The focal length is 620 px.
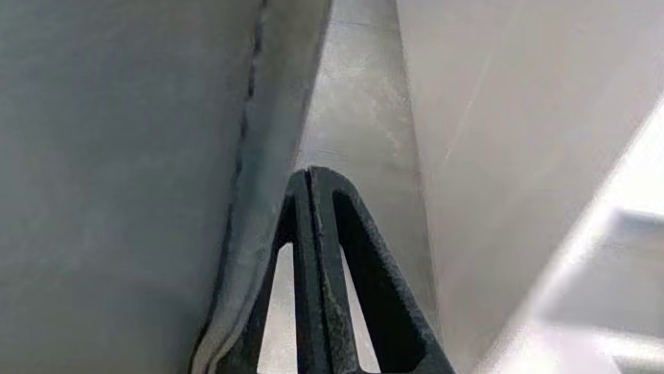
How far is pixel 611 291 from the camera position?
93.6 centimetres

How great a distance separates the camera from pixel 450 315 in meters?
0.928

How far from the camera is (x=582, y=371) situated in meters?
0.820

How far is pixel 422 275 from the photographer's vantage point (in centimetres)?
103.9

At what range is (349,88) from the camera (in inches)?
53.58

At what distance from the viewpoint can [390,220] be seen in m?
1.130

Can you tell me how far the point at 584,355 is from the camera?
0.845 metres
